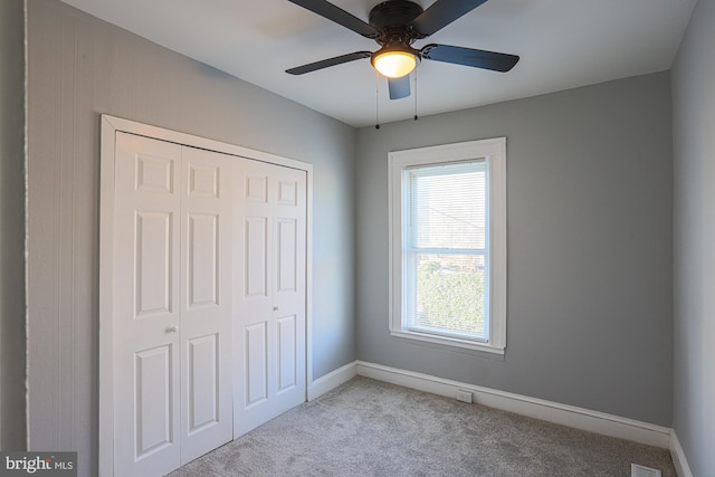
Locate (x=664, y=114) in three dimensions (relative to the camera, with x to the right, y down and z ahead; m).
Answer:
(2.15, -0.87, 2.67)

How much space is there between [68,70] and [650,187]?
3.68 metres

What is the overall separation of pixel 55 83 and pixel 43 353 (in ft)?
4.43

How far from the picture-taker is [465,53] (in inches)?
77.1

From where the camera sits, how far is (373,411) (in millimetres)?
3230

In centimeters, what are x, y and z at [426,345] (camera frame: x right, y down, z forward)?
(67, 104, 369)

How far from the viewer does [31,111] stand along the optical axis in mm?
1828

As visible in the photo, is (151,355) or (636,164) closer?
(151,355)

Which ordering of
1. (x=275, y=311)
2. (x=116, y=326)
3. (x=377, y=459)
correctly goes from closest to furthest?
(x=116, y=326) < (x=377, y=459) < (x=275, y=311)

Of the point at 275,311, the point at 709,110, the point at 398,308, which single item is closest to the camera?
the point at 709,110

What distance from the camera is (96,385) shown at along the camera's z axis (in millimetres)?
2061

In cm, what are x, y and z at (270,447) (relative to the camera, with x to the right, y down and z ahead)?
(-61, 148, 269)

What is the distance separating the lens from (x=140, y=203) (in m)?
2.25

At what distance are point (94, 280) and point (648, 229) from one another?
140 inches

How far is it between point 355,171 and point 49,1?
2.73 metres

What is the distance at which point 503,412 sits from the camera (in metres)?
3.22

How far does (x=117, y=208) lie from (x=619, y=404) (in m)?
3.64

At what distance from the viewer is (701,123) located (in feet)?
6.37

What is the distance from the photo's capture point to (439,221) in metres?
3.66

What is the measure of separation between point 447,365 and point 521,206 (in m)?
1.60

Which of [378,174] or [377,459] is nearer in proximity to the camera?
[377,459]

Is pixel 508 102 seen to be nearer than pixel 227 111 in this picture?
No

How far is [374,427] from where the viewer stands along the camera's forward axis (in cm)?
297
